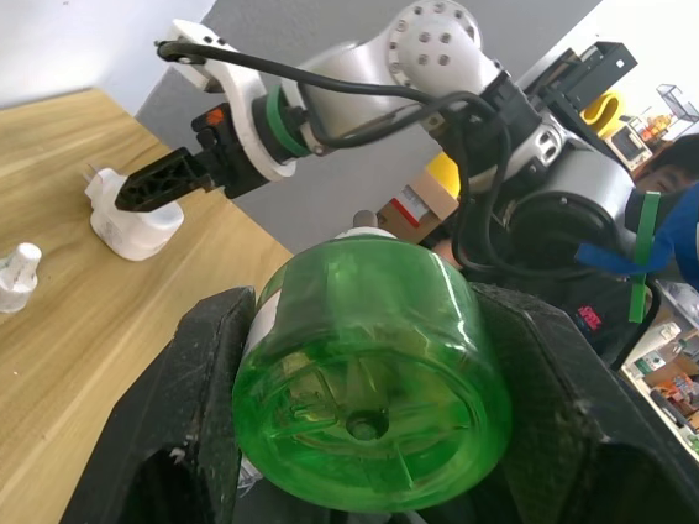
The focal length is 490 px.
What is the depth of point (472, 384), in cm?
6.9
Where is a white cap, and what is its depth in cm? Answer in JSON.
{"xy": [5, 287], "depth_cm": 27.7}
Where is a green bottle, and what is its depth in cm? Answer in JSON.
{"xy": [371, 399], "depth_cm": 7.2}
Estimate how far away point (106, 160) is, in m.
0.457
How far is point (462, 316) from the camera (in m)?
0.075
